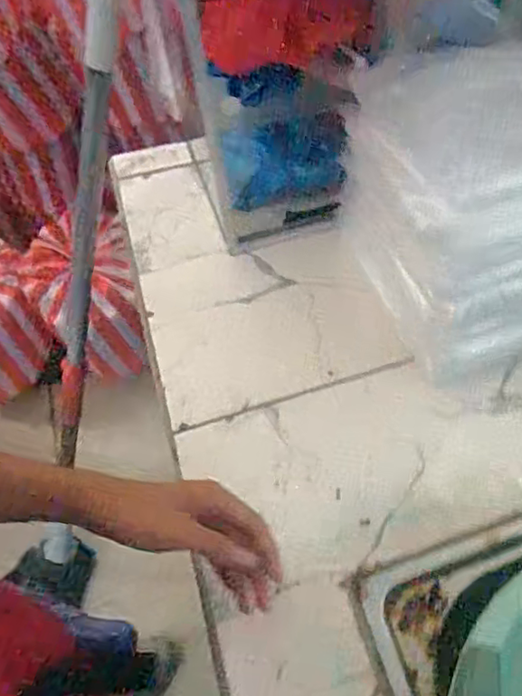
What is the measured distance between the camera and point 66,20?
126.1 centimetres

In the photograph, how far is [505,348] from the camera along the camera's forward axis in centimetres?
59.1

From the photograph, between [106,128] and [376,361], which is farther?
[106,128]

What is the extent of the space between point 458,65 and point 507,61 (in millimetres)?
49

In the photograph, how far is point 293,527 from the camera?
53.5cm

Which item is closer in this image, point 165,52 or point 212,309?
point 212,309

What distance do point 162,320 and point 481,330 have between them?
35.1 centimetres

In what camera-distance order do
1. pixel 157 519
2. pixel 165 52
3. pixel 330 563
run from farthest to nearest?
pixel 165 52 → pixel 330 563 → pixel 157 519

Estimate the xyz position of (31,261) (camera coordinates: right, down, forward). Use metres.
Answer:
(-0.504, -0.198, 1.436)

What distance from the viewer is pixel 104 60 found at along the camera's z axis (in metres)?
1.333

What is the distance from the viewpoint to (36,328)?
1.433 metres

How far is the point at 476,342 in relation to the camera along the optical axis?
58.5 cm

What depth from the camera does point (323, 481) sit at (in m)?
0.562

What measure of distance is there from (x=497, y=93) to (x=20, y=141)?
112.8cm

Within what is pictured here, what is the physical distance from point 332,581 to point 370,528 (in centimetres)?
5.8

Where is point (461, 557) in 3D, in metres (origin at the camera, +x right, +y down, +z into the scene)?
(0.179, 0.186, 0.506)

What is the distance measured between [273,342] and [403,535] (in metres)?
0.251

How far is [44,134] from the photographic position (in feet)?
4.578

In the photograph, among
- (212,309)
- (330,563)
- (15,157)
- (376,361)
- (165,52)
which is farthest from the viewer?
(15,157)

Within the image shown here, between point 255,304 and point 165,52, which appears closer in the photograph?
point 255,304

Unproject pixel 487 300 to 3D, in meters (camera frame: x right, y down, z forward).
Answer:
(0.219, -0.046, 0.544)

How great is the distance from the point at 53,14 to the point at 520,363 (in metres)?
1.161

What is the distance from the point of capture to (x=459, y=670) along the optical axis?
46.3 cm
